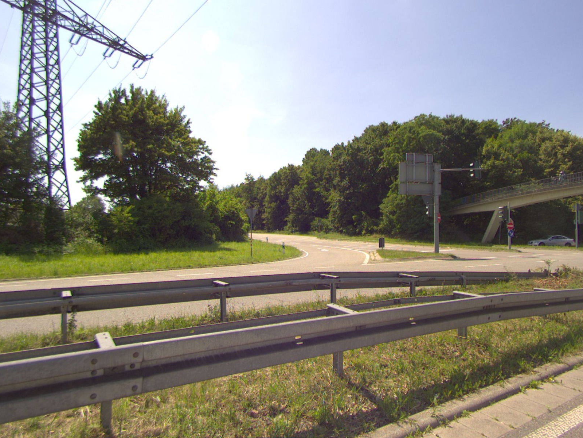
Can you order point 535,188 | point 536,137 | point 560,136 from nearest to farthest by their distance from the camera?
point 535,188 → point 560,136 → point 536,137

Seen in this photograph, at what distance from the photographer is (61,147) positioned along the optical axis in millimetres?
26590

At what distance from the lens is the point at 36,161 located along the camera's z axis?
2071cm

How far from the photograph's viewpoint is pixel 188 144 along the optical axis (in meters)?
26.1

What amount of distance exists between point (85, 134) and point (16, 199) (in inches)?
264

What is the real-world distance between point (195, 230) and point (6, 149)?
12103 mm

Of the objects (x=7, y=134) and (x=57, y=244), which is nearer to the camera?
(x=57, y=244)

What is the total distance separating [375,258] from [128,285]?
13.7m

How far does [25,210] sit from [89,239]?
171 inches

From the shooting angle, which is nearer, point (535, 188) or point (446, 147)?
point (535, 188)

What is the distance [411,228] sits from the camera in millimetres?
53978

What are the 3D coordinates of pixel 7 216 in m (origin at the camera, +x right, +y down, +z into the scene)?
(-17.26, -0.12, 21.20)

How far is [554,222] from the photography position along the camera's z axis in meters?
48.6

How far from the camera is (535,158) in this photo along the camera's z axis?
5330cm

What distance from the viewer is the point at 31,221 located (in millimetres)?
19936

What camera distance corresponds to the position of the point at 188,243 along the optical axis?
24178mm

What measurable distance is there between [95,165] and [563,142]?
195 ft

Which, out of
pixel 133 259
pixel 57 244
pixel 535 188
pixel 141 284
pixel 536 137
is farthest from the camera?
pixel 536 137

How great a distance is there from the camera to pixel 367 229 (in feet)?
208

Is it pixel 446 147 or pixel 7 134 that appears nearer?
pixel 7 134

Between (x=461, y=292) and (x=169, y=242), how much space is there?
62.4 feet

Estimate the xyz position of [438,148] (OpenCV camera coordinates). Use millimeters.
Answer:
(22713, -10519, 56342)

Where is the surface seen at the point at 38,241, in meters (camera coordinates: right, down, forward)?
(-13.46, 1.16, 18.55)
